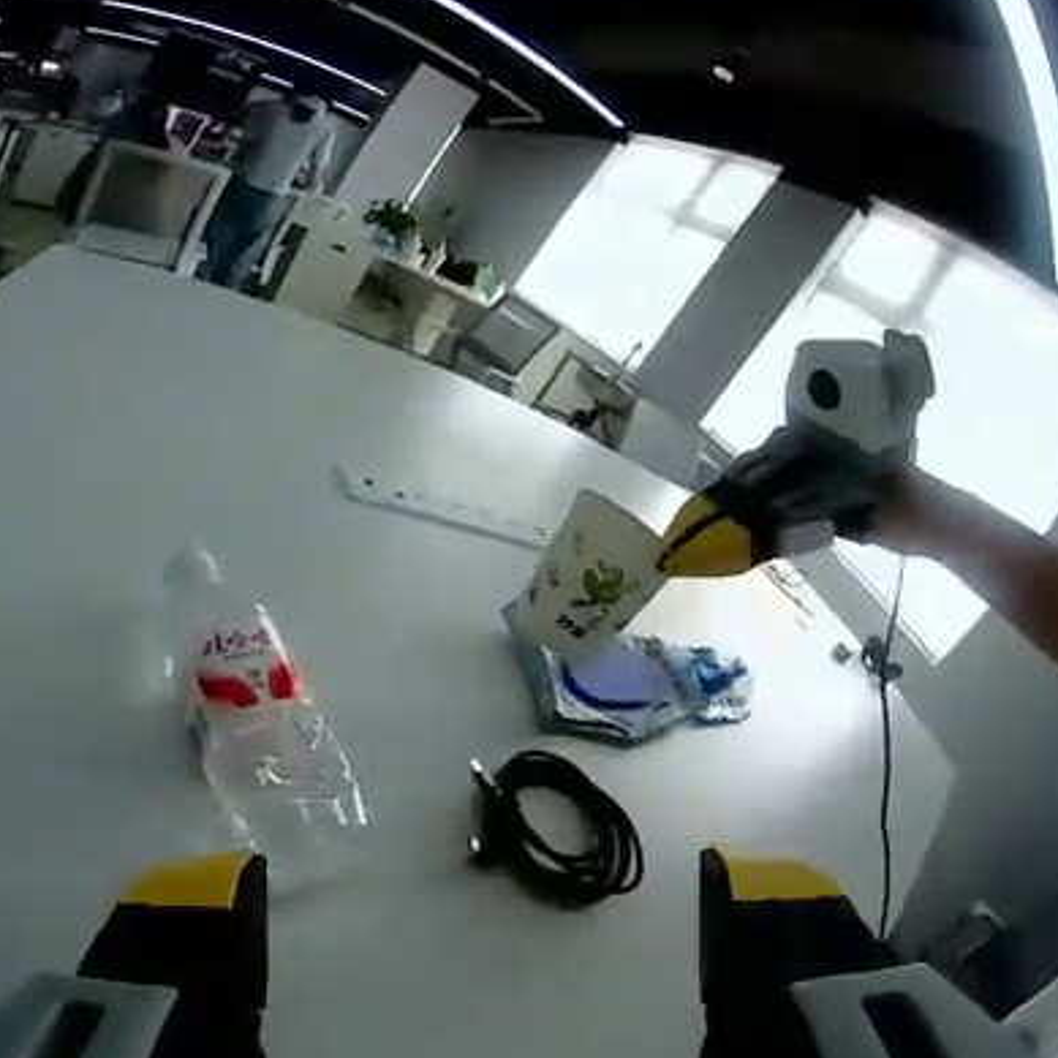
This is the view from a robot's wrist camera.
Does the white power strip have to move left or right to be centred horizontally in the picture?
right
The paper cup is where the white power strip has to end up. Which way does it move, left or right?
right
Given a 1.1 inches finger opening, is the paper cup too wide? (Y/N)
Y
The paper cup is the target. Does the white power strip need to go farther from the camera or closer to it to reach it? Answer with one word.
closer
